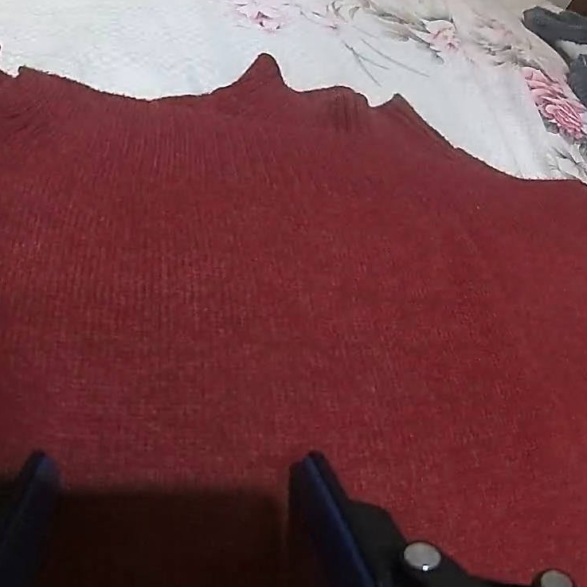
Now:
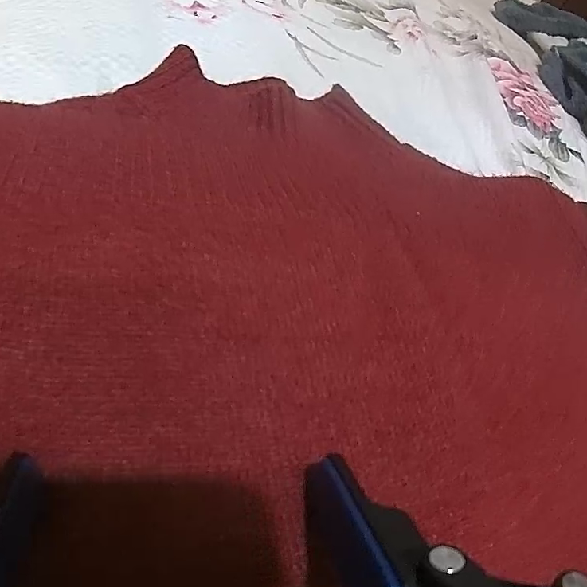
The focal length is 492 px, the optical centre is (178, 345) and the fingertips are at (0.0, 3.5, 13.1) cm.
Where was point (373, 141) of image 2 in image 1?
[432, 145]
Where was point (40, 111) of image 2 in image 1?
[150, 106]
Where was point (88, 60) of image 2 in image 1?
[175, 63]
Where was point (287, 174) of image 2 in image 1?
[368, 171]
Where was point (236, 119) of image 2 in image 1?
[317, 123]
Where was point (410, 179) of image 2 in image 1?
[469, 180]
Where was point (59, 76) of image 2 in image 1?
[153, 76]
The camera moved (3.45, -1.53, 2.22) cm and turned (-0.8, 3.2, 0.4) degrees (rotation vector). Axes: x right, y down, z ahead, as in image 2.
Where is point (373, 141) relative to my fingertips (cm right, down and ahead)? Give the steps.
Match in image 1: (432, 145)
Lens distortion: too large to triangulate
Depth ≈ 25.2 cm
Right of the camera ≈ 11.3 cm
Down from the camera ≈ -11.8 cm
From the fingertips = (right, down, depth) - fingertips = (11.3, -11.8, 25.2) - (0.0, 3.5, 13.1) = (11.3, -15.3, 12.1) cm
Between the fingers? no
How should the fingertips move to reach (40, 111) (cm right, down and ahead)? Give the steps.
Match in image 1: (150, 106)
Lens distortion: too large to triangulate
Depth ≈ 19.6 cm
Right of the camera ≈ -6.2 cm
Down from the camera ≈ -10.4 cm
From the fingertips = (right, down, depth) - fingertips = (-6.2, -10.4, 19.6) - (0.0, 3.5, 13.1) = (-6.2, -13.9, 6.5) cm
Between the fingers? no
